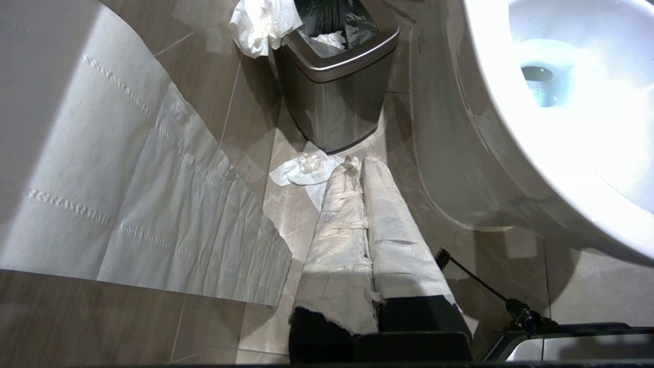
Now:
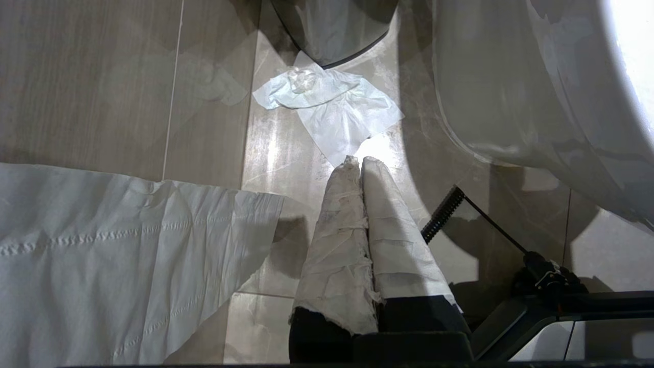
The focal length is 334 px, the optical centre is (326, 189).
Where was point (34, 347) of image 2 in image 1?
[182, 211]
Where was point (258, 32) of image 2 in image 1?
[276, 129]
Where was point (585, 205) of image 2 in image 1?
[560, 265]
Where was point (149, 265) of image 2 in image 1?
[219, 217]
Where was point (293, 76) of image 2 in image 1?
[302, 160]
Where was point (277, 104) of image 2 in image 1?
[288, 182]
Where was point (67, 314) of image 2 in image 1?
[192, 207]
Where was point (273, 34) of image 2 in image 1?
[288, 130]
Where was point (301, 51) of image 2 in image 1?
[309, 141]
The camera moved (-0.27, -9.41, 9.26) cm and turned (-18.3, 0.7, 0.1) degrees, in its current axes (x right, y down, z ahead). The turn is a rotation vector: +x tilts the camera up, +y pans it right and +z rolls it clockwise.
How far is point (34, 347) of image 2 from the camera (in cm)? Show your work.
Match in image 1: (182, 211)
Lens distortion: small
With the camera's turn undone = (182, 211) rotated by (18.3, -0.7, -0.1) degrees = (173, 103)
Disparity in y = 103 - 347 = -244 px
Pixels from centre = 103 - 189 = -86 px
Depth = (focal length * move down - pixels from centre * move ahead) / disparity = (334 * (-9.41) - (-86) * 9.26) / (-244) = (-3142.94 - (-796.36)) / (-244) = -2346.58 / (-244) = 9.6 cm
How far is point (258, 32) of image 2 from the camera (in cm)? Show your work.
Match in image 1: (276, 129)
Lens distortion: small
With the camera's turn undone = (276, 129) rotated by (18.3, -0.7, -0.1) degrees = (265, 8)
Disparity in y = 8 - 32 = -24 px
Pixels from centre = 8 - 189 = -181 px
Depth = (focal length * move down - pixels from centre * move ahead) / disparity = (334 * (-9.41) - (-181) * 9.26) / (-24) = (-3142.94 - (-1676.06)) / (-24) = -1466.88 / (-24) = 61.1 cm
